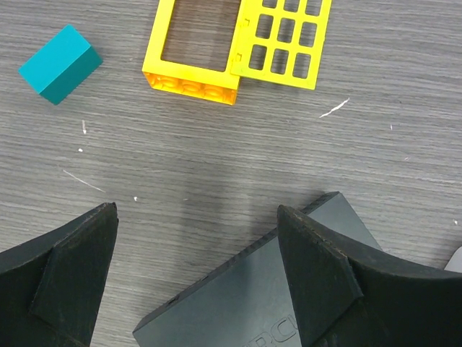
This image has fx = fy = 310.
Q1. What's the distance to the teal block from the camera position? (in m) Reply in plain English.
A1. The teal block appears at a camera distance of 0.214 meters.

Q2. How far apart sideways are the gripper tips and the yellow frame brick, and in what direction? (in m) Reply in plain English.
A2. Compared with the fingertips, the yellow frame brick sits off to the side by 0.024 meters right.

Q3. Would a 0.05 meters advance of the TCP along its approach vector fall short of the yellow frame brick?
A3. Yes

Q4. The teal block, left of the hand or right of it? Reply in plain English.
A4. To bring the tool in line with the teal block, nudge it left.

